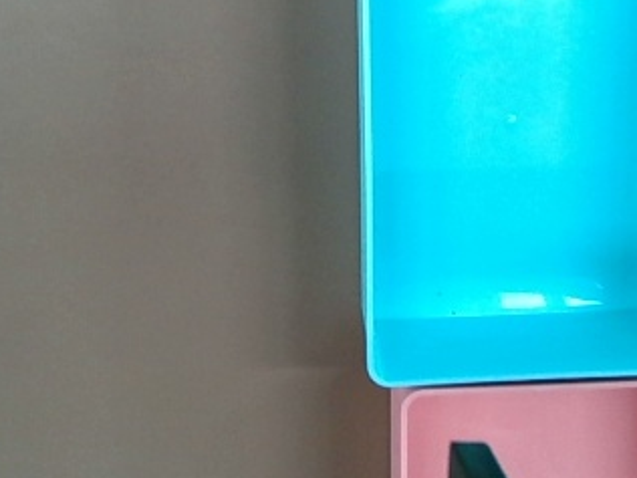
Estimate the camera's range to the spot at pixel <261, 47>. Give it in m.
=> 0.556 metres.
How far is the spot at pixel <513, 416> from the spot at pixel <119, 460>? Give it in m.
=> 0.309 metres.
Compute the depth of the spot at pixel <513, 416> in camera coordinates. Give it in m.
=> 0.629 metres.
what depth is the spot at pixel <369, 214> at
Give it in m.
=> 0.490 metres.
